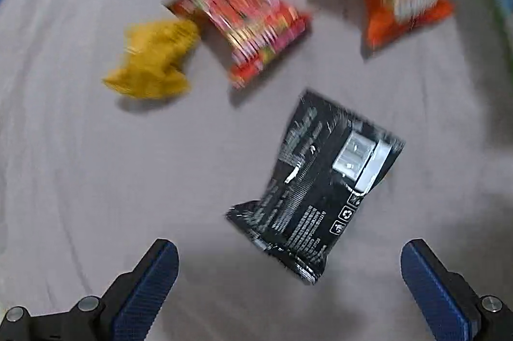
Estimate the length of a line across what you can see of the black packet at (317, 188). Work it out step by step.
Physical size: about 6.6 cm
Edges: (275, 161), (354, 212)
Size in the image = sqrt((354 - 275)^2 + (212 - 161)^2) = 94 px
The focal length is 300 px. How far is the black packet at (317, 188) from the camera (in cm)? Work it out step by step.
Depth = focal length * physical size / size in the image = 300 * 6.6 / 94 = 21.1 cm
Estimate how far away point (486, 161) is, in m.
0.188
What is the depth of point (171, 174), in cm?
23.7
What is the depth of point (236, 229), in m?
0.224
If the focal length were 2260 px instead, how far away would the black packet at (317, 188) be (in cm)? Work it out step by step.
Depth = focal length * physical size / size in the image = 2260 * 6.6 / 94 = 158.7 cm
